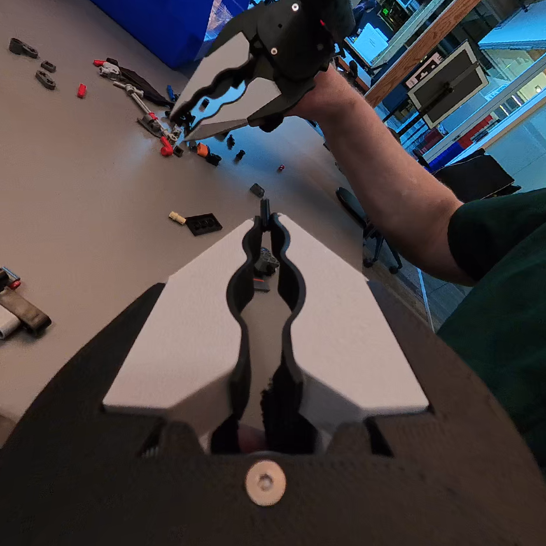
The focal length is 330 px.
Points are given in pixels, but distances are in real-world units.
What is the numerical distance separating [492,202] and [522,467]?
41.3 cm

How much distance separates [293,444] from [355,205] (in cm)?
42.0

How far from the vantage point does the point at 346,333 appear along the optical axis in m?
0.08

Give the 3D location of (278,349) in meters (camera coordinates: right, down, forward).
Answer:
(0.005, 0.055, 0.245)

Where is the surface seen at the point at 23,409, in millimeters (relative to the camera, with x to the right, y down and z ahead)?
(-97, 53, 132)

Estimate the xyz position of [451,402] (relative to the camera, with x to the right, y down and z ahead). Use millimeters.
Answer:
(35, 25, 66)

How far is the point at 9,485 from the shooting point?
0.177 ft

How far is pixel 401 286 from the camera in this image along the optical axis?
268.1 cm

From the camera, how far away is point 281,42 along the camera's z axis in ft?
0.95

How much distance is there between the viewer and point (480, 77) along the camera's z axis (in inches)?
59.43

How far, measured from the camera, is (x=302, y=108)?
1.166 ft

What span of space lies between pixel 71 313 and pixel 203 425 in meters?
0.12

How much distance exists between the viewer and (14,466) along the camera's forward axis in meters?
0.06

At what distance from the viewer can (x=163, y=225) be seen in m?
0.24

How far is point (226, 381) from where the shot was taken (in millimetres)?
70
